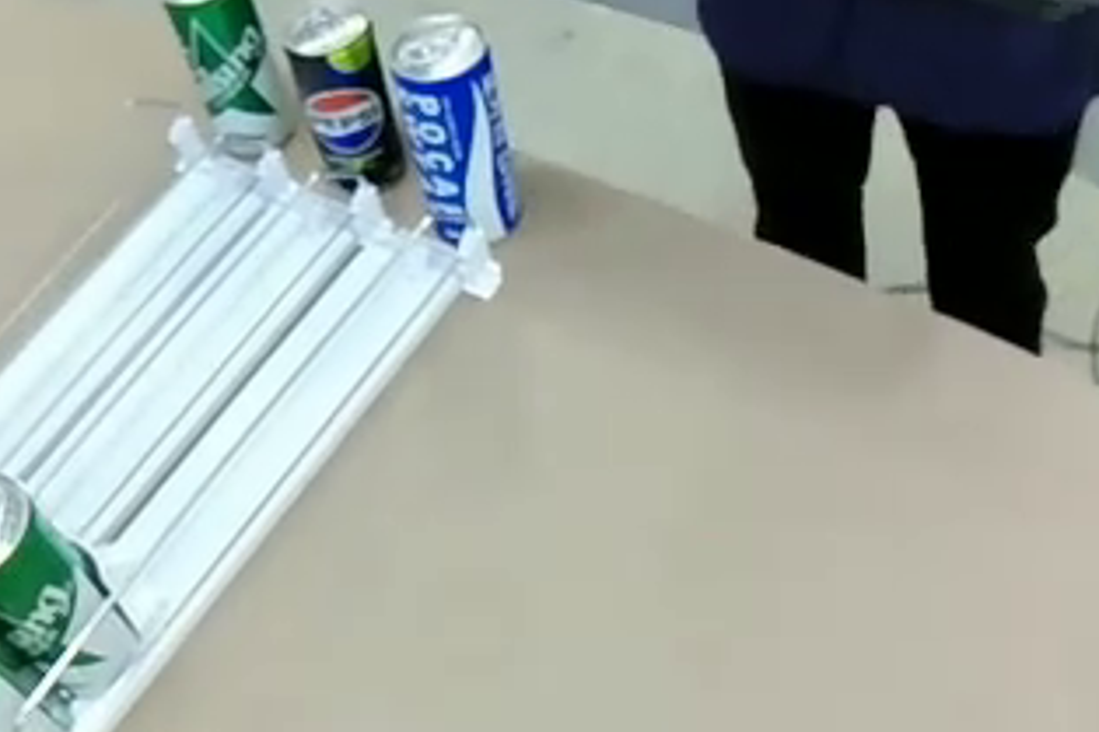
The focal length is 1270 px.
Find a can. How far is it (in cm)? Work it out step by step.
Position in the image: (439, 61)
Edge pixels: (411, 140), (503, 116)
Size in pixels = √((503 − 411)² + (140 − 116)²) = 95 px
Real size ≈ 5.0 cm
Depth = focal length × real size ÷ size in pixels = 1270 × 5.0 ÷ 95 = 66.8 cm
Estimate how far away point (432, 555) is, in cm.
61.9
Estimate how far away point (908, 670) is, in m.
0.536
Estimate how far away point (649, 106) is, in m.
1.972
